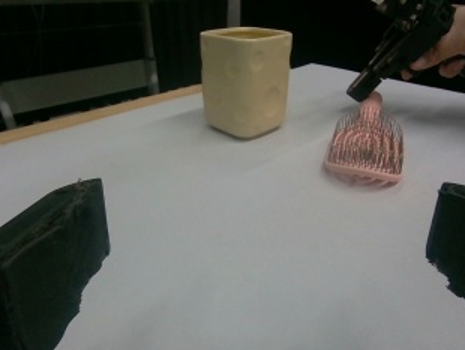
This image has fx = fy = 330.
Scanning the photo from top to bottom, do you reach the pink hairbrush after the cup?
yes
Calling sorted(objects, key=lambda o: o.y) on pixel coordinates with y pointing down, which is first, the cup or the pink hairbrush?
the cup
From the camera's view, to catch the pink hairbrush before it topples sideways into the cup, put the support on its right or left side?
left
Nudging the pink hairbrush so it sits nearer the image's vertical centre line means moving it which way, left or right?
left
